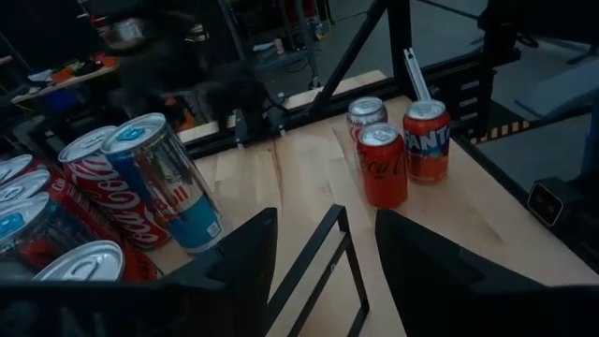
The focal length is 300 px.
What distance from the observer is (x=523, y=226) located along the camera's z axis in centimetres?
38.6

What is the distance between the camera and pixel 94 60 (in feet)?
8.722

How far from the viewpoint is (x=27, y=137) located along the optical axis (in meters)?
2.545

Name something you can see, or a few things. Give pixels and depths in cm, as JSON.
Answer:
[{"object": "red cola can", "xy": [384, 164], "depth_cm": 40.9}, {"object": "orange Fanta can", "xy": [426, 140], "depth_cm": 43.0}]

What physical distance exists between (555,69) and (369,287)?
8.605 feet

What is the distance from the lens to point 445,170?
1.549 feet

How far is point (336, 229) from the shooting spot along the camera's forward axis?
25.1 cm

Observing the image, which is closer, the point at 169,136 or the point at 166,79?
the point at 169,136

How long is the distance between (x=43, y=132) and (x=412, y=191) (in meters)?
3.152

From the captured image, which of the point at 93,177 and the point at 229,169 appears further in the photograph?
the point at 229,169

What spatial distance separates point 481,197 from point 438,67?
415mm

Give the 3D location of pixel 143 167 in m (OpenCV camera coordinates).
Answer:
(-0.118, -0.003, 0.226)

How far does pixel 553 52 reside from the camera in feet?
7.684

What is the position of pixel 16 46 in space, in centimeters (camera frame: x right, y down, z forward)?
(-270.7, -118.7, 285.5)

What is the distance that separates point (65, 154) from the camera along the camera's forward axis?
266 millimetres

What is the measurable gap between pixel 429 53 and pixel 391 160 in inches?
110.70

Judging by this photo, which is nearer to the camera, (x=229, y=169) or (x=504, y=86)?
(x=229, y=169)

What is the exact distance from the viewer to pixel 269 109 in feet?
2.477
